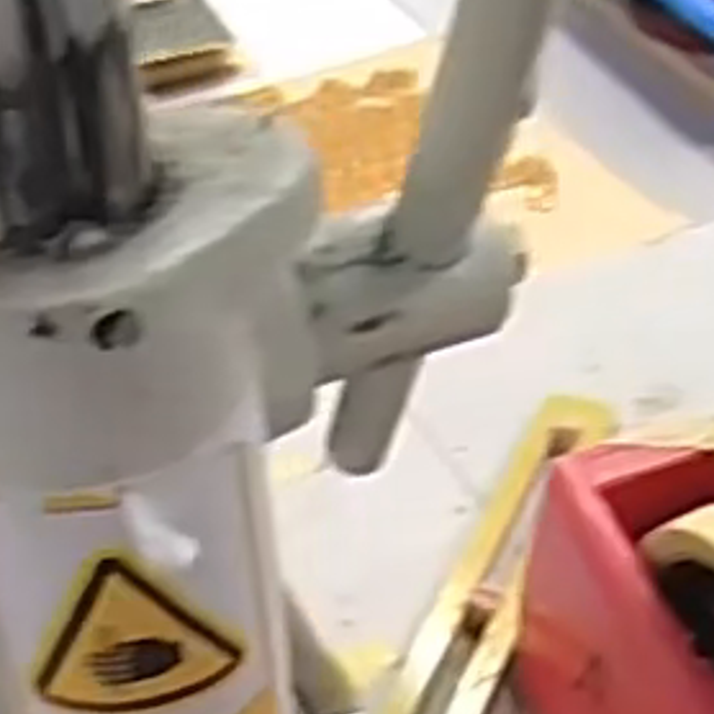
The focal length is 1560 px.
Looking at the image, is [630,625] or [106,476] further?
[630,625]

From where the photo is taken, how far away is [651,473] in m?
0.45

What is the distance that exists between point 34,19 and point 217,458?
0.08 meters

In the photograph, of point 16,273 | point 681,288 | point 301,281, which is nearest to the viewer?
point 16,273

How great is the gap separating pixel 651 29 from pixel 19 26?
0.77 metres

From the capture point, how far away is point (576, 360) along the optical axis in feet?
2.10

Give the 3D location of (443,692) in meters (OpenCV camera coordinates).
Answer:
(0.028, 0.109, 0.500)

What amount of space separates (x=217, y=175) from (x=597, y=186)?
1.976 feet

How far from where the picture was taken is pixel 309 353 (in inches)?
12.48

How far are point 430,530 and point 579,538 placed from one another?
0.424 ft

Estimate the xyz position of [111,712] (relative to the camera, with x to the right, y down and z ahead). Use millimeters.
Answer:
(-46, 66, 287)

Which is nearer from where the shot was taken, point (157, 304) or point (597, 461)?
point (157, 304)

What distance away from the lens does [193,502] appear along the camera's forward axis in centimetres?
25.5

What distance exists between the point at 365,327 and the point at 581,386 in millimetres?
320

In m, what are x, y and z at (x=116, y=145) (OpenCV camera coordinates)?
(-0.036, -0.031, 0.235)

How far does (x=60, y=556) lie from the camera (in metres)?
0.26

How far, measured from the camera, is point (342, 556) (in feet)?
1.85

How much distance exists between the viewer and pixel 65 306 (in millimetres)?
228

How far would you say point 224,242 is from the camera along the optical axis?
24.2 cm

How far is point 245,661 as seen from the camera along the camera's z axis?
0.955 ft

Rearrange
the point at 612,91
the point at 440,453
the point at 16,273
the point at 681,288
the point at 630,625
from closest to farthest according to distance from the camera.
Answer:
the point at 16,273
the point at 630,625
the point at 440,453
the point at 681,288
the point at 612,91

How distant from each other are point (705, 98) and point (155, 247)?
28.02 inches

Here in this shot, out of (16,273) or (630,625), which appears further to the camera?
(630,625)
